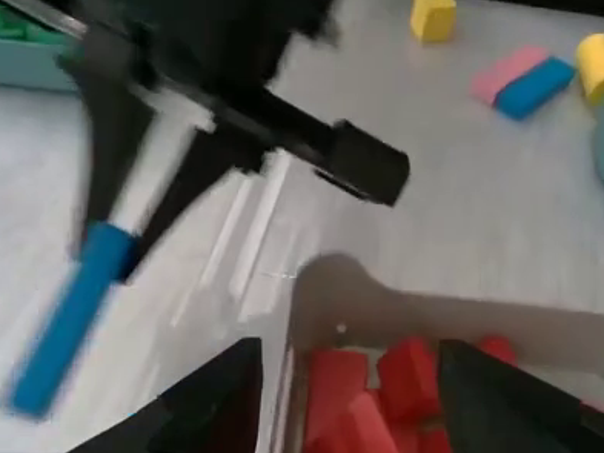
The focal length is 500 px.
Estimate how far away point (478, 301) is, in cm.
24.4
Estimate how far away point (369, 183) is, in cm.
19.8
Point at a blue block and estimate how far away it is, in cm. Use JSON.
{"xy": [521, 97], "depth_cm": 40.0}
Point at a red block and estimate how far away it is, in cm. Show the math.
Pixel: (404, 366)
Opposite edges: (402, 340), (413, 423)
Span in the image = √((413 - 402)² + (423 - 340)²) = 84 px
Physical span ≈ 4.1 cm
Depth = focal length × physical span / span in the image = 500 × 4.1 / 84 = 24.4 cm
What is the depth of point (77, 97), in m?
0.424
